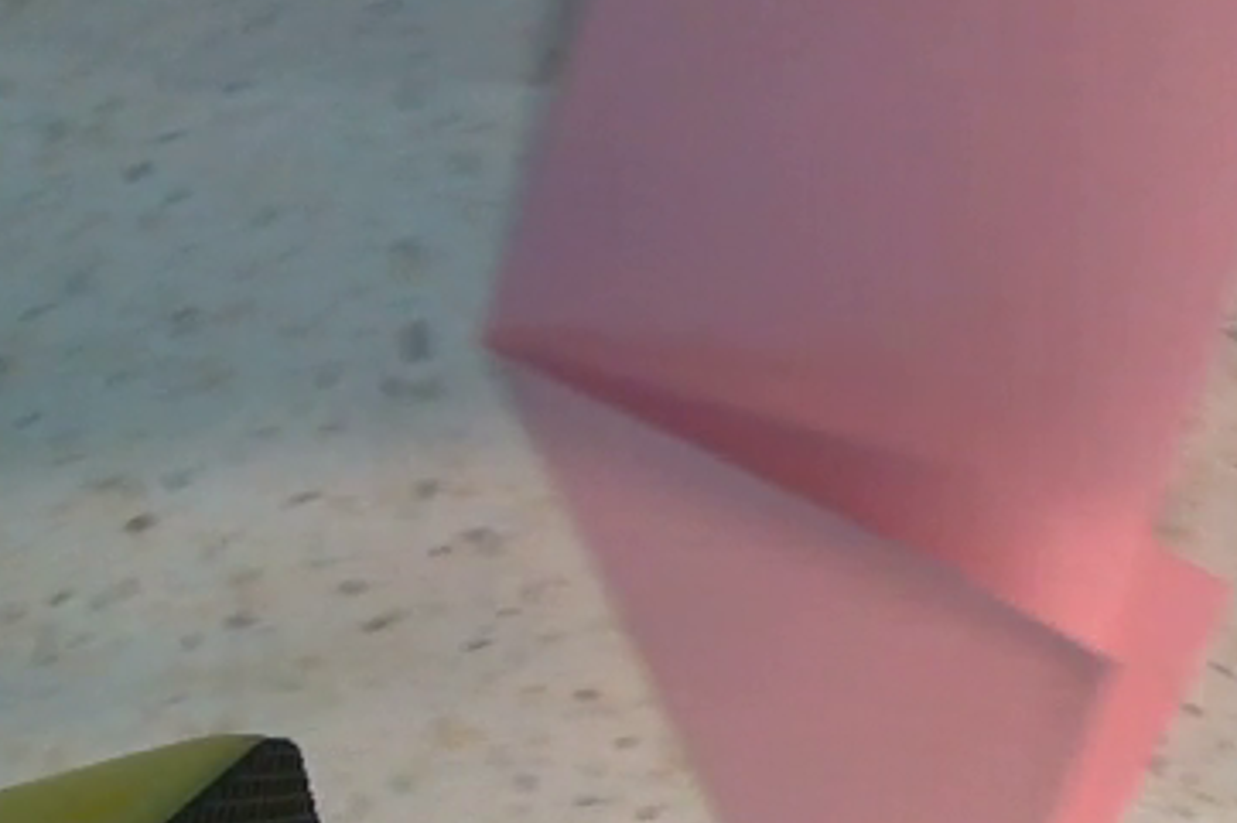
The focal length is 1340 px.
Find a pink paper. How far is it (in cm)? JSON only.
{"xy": [941, 63], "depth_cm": 20.0}
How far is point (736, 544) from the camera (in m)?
0.188
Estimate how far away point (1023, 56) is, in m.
0.203
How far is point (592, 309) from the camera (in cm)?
18.6
